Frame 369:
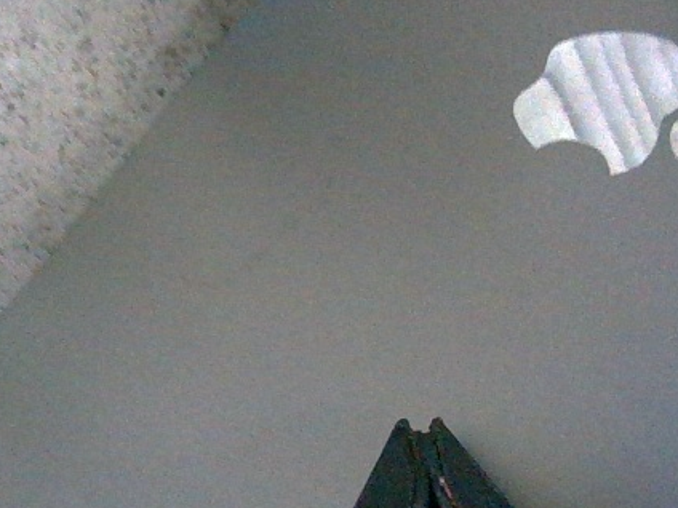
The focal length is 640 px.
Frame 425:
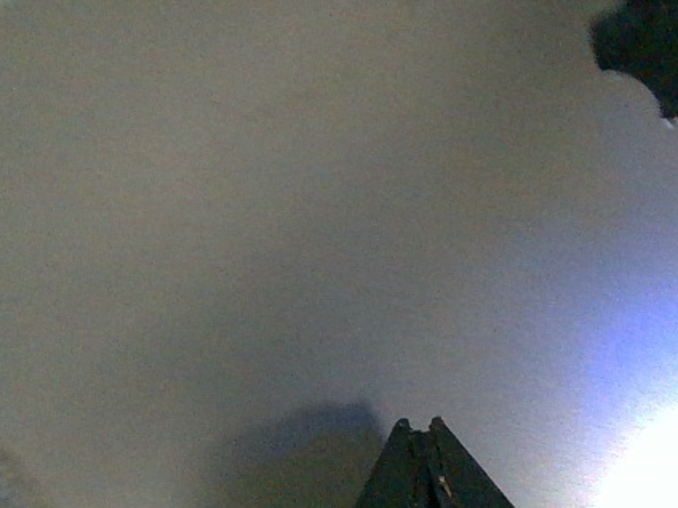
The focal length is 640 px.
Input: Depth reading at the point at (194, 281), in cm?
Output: 12.7 cm
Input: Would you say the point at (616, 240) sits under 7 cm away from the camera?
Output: No
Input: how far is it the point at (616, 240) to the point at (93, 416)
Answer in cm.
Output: 10.5 cm
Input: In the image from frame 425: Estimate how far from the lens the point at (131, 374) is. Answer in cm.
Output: 12.3 cm
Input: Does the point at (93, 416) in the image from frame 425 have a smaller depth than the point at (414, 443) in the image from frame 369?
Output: No
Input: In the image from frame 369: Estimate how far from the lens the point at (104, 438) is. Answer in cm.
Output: 15.0 cm
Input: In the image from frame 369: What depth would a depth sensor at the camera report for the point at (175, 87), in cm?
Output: 18.9 cm
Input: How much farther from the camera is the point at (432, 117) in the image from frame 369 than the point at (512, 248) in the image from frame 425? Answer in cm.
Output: 2.6 cm
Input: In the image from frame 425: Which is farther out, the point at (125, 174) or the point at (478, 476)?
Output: The point at (125, 174)
